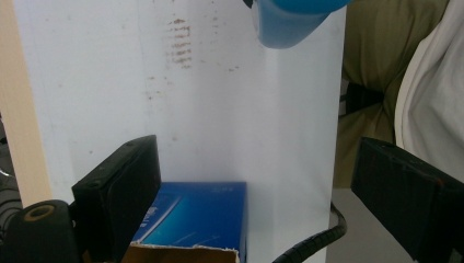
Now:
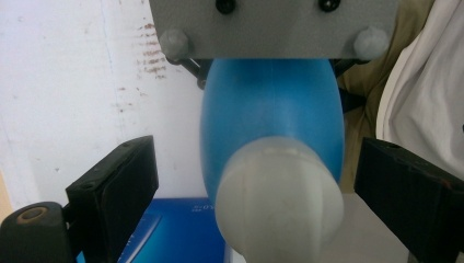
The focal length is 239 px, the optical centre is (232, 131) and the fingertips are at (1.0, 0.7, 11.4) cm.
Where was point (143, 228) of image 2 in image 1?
[165, 204]
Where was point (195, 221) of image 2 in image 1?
[213, 200]
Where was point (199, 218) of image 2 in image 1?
[217, 199]
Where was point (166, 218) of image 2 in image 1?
[186, 197]
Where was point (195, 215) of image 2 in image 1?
[213, 196]
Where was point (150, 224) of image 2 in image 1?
[171, 201]
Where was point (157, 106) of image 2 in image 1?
[182, 94]
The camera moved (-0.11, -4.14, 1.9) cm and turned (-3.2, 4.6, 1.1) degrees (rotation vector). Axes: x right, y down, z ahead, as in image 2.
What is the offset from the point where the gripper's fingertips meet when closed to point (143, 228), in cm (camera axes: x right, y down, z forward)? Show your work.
Same point in image 1: (165, 204)
Lens distortion: small
Without the rotation = (165, 204) rotated by (3.2, -4.6, -1.1) degrees = (146, 193)
Disparity in y = 193 - 228 = -35 px
Pixels from centre = 193 - 131 = 62 px
Depth = (focal length * move down - pixels from centre * move ahead) / disparity = (239 * (-4.14) - 62 * 1.9) / (-35) = (-989.46 - 117.8) / (-35) = -1107.26 / (-35) = 31.6 cm
Right of the camera = (x - centre x) * depth / focal length = (143 - 232) * 31.6 / 239 = -11.8 cm
Down from the camera = (y - centre y) * depth / focal length = (228 - 131) * 31.6 / 239 = 12.8 cm
Offset = (right, down, depth) - fingertips = (-11.8, 12.8, 31.6) - (1.0, 0.7, 11.4) = (-12.8, 12.1, 20.2) cm
Would the fingertips close on that exact spot? no
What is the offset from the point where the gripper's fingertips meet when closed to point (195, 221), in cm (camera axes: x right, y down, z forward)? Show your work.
Same point in image 1: (213, 200)
Lens distortion: small
Without the rotation = (213, 200) rotated by (3.2, -4.6, -1.1) degrees = (195, 187)
Disparity in y = 187 - 221 = -34 px
Pixels from centre = 187 - 131 = 56 px
Depth = (focal length * move down - pixels from centre * move ahead) / disparity = (239 * (-4.14) - 56 * 1.9) / (-34) = (-989.46 - 106.4) / (-34) = -1095.86 / (-34) = 32.2 cm
Right of the camera = (x - centre x) * depth / focal length = (195 - 232) * 32.2 / 239 = -5.0 cm
Down from the camera = (y - centre y) * depth / focal length = (221 - 131) * 32.2 / 239 = 12.1 cm
Offset = (right, down, depth) - fingertips = (-5.0, 12.1, 32.2) - (1.0, 0.7, 11.4) = (-6.0, 11.4, 20.8) cm
Would the fingertips close on that exact spot? no
